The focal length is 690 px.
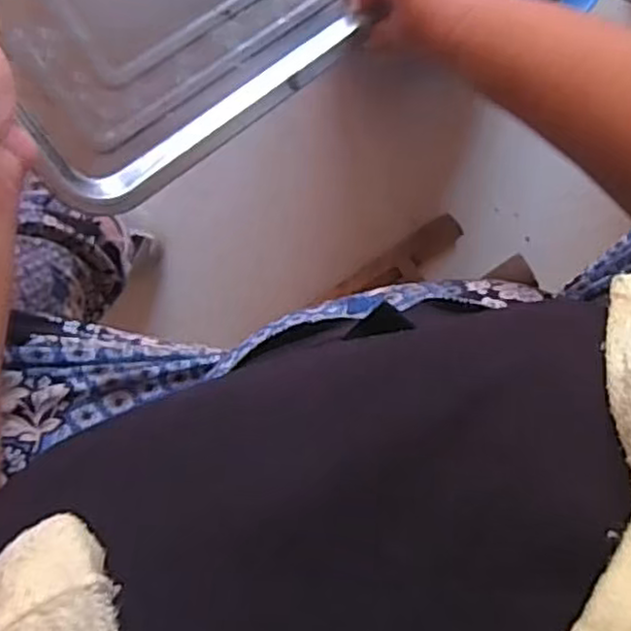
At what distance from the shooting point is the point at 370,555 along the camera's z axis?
0.192 metres

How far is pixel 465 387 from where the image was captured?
0.672ft

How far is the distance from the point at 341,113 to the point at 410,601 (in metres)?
0.660

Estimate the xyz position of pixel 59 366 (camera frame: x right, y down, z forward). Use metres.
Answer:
(-0.143, 0.025, 0.405)

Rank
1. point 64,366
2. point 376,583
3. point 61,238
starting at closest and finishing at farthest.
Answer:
point 376,583 → point 64,366 → point 61,238

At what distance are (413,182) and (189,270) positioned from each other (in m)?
0.275

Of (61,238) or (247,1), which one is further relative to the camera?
(61,238)

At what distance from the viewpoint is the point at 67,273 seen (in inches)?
21.91

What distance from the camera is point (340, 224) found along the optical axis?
2.633ft

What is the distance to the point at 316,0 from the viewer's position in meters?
0.489

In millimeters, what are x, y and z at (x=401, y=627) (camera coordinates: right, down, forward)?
(22, 75, 183)

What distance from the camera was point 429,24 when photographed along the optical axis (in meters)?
0.400

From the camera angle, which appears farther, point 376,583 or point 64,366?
point 64,366

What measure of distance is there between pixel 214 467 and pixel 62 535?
1.93 inches

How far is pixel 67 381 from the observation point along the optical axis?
403mm

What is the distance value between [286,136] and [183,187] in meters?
0.131

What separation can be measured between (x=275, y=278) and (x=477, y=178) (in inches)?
10.27

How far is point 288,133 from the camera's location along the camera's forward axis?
2.539ft

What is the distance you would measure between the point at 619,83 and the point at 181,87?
0.915ft

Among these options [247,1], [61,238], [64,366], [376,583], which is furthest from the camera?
[61,238]

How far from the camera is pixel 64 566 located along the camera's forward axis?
175 mm

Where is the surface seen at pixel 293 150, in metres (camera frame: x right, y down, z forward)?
(-0.025, -0.195, 0.781)
